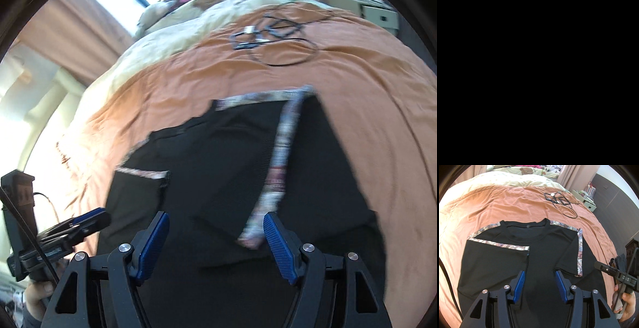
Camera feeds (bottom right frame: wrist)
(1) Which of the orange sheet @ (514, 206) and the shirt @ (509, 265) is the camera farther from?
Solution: the orange sheet
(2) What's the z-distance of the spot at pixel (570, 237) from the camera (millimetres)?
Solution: about 309 mm
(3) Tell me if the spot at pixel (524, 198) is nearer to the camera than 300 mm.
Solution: no
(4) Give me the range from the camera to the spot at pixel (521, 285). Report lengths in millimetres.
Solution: about 97 mm
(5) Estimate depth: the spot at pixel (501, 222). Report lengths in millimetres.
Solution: about 261 mm
